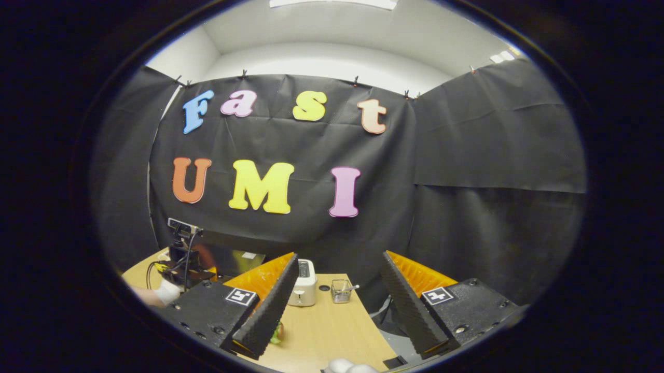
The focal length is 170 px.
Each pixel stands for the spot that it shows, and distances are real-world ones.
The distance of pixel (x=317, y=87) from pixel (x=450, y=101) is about eighty-two centimetres.
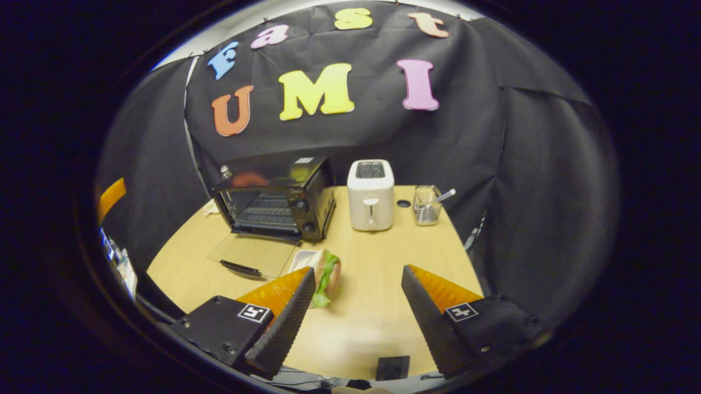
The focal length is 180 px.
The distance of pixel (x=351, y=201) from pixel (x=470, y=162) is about sixty-six centimetres.
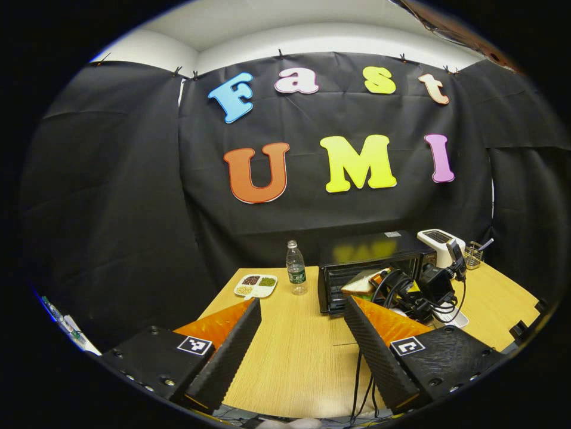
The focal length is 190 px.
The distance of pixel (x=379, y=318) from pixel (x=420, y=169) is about ninety centimetres.
